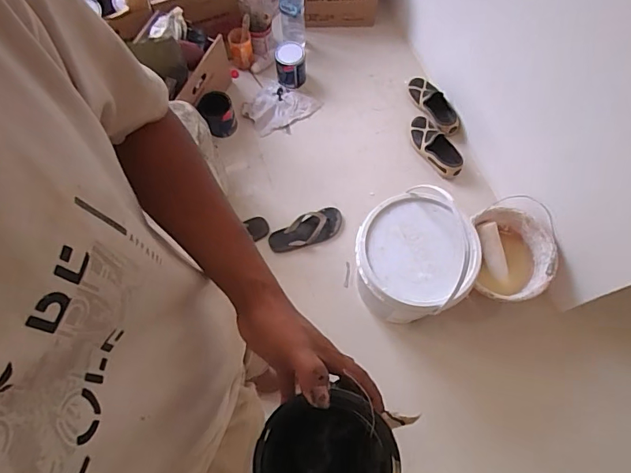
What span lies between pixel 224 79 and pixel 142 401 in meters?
1.519

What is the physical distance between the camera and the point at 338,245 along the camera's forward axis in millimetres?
1469

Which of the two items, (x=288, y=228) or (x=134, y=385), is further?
(x=288, y=228)

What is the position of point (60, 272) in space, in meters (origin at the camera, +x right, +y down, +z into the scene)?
(-0.132, 0.019, 0.235)

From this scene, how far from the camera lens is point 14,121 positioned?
218 millimetres

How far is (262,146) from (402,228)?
0.700 meters

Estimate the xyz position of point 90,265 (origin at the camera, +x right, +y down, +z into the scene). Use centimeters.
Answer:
(-12.5, 1.6, 25.1)

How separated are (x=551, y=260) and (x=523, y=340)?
0.986ft

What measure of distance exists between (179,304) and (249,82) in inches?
60.15

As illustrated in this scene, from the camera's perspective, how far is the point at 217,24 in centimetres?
169.1

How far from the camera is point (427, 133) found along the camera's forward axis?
157.9cm

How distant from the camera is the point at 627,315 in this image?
1334mm

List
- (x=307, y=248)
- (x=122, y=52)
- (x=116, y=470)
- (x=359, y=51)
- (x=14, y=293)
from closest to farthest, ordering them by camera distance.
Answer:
1. (x=14, y=293)
2. (x=116, y=470)
3. (x=122, y=52)
4. (x=307, y=248)
5. (x=359, y=51)

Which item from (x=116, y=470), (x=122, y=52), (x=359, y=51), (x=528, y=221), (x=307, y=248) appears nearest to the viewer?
(x=116, y=470)

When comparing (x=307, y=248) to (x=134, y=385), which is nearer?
(x=134, y=385)

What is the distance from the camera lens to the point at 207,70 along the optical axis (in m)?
1.516

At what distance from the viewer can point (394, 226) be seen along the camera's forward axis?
1.177 metres

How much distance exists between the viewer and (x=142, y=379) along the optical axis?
1.087ft

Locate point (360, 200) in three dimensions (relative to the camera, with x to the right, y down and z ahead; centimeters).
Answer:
(15.4, -12.4, 156.1)

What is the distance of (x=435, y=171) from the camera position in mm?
1553

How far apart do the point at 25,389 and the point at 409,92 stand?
162.3cm

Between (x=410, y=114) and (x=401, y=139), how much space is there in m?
0.108

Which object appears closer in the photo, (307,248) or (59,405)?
(59,405)
